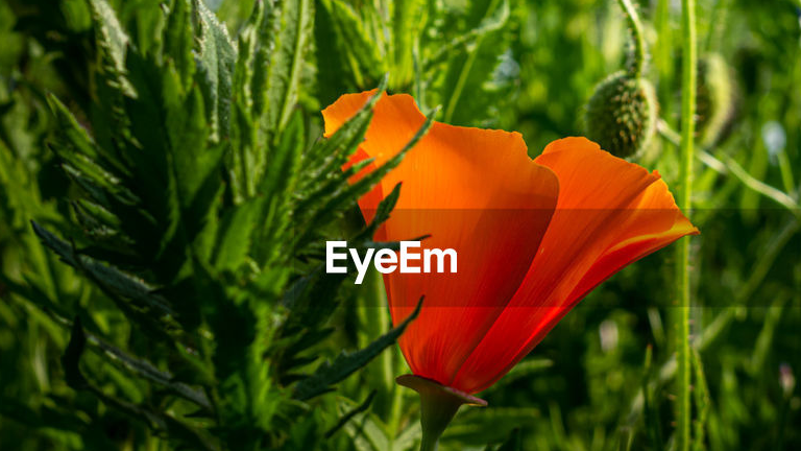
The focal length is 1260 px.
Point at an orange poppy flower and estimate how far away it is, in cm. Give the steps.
Location: (502, 234)
Endpoints: (365, 217), (694, 234)
Apparent span = √((694 − 365)² + (234 − 217)²) = 329 px
Actual span ≈ 4.1 cm
Depth = focal length × actual span / apparent span = 1260 × 4.1 / 329 = 15.7 cm
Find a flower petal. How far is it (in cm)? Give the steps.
Location: (457, 217)
Endpoints: (409, 97), (476, 392)
Apparent span = √((476 − 409)² + (392 − 97)²) = 303 px
Actual span ≈ 3.7 cm
Depth = focal length × actual span / apparent span = 1260 × 3.7 / 303 = 15.4 cm
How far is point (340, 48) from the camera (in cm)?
19.1
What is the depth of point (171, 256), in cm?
13.4
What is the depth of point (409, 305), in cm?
15.8
